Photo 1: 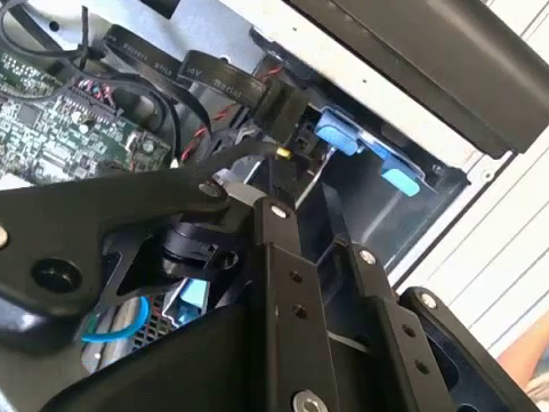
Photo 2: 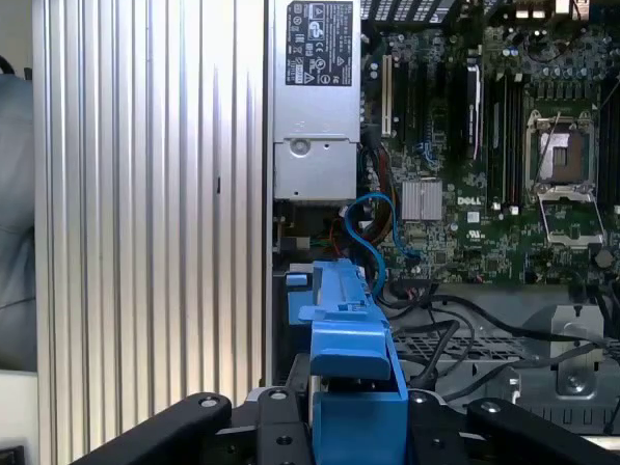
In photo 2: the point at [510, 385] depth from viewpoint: 320 millimetres
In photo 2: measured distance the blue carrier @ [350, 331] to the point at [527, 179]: 422 millimetres
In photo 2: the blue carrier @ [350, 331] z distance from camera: 107 millimetres
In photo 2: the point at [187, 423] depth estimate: 97 millimetres
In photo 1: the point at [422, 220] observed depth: 185 millimetres
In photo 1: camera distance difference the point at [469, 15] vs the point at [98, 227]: 63 millimetres
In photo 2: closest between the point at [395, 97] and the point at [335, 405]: the point at [335, 405]
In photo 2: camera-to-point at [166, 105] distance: 480 millimetres
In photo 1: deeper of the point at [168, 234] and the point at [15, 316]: the point at [168, 234]
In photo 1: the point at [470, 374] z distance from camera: 98 millimetres
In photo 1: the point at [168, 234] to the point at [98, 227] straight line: 22 millimetres
